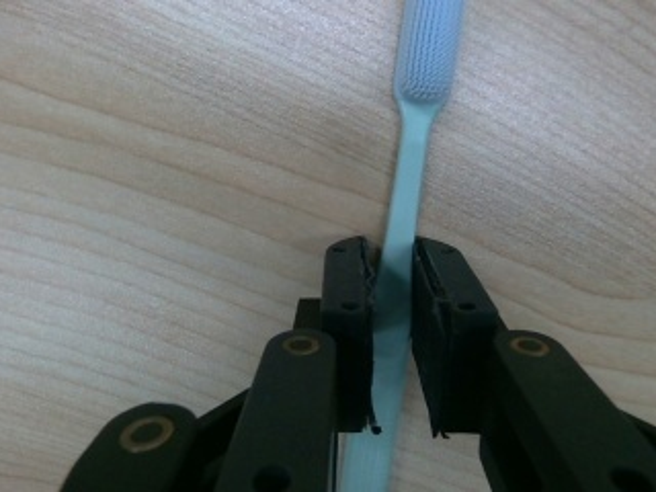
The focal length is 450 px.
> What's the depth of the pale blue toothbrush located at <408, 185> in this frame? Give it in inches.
3.9 inches
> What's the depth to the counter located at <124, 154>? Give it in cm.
10.5 centimetres
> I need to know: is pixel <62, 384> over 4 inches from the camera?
Yes
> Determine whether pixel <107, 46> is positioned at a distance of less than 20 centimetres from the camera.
Yes
